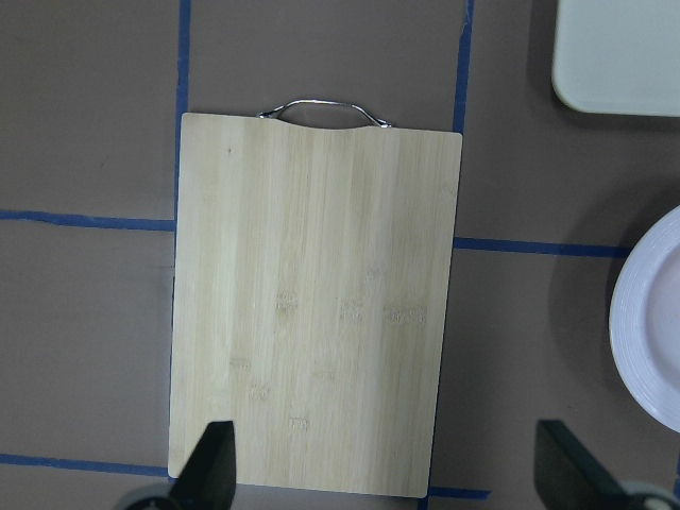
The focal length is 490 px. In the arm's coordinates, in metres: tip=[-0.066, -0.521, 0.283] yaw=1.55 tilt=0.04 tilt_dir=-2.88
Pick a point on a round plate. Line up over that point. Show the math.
Round plate: at (645, 302)
Spot straight below the gripper: (363, 299)
Offset right in the image ~ 0.237 m
Offset up in the image ~ -0.004 m
Image right, in the arm's axes = (cos(yaw), sin(yaw)) = (cos(1.55), sin(1.55)) = (0.021, 1.000)
Image up, in the arm's axes = (-sin(yaw), cos(yaw)) = (-1.000, 0.021)
Move = offset right * image right + offset up * image up = 0.237 * (0.021, 1.000) + (-0.004) * (-1.000, 0.021) = (0.009, 0.237) m
Target = tip + move = (-0.066, -0.521) + (0.009, 0.237) = (-0.057, -0.284) m
Length of the move = sqrt(0.009**2 + 0.237**2) = 0.237 m
Lined up before the move (within 0.02 m)? 0.237 >= 0.02, so no
